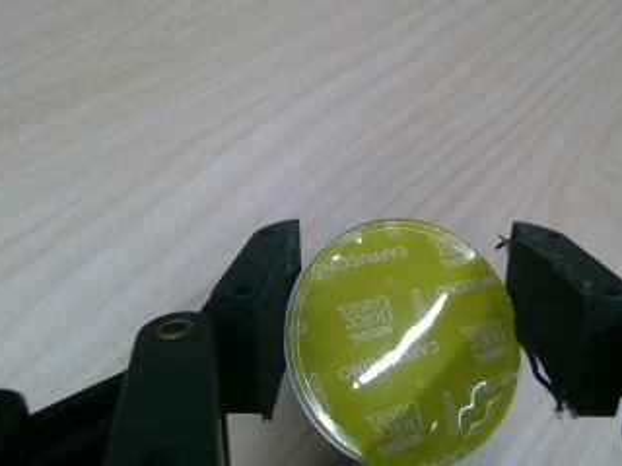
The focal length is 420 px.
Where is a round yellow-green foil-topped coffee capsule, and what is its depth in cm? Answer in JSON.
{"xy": [405, 358], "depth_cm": 7.5}
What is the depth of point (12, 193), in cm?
13.4
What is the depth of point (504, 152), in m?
0.180
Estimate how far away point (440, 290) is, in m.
0.081
